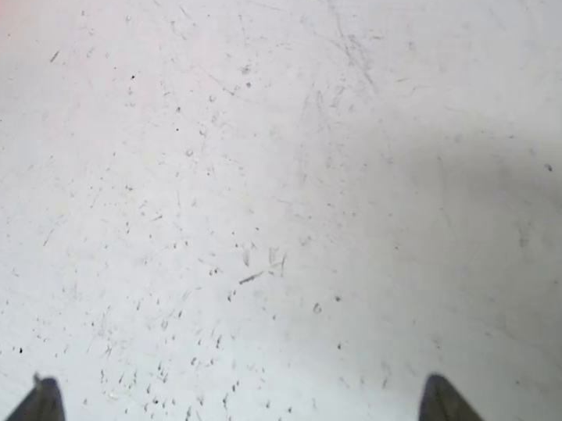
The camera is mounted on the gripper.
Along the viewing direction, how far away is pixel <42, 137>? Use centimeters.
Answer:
~30.1cm.
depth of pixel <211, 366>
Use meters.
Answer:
~0.238m.
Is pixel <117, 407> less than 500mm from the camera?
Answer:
Yes.
